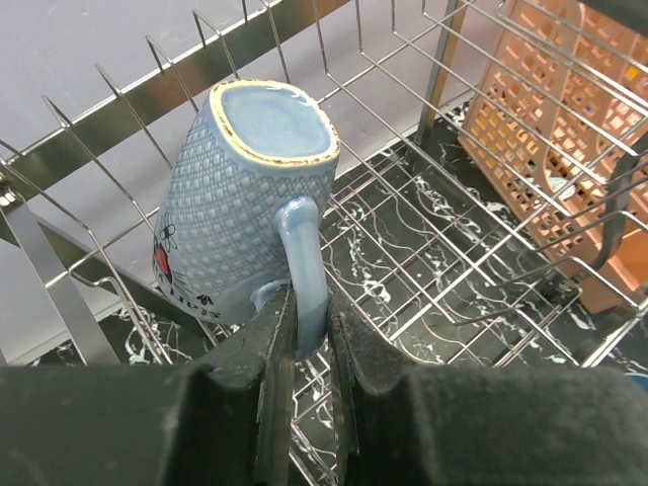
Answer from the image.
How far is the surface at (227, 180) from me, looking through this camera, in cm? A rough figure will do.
About 12 cm.
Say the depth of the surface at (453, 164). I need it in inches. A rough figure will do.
About 24 in.
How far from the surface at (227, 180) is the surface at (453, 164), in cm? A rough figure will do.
About 55 cm.
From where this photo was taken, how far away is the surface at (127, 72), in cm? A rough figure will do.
About 34 cm.
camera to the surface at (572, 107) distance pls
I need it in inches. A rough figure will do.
About 20 in.
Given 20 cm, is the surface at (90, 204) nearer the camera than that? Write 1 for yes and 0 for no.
0
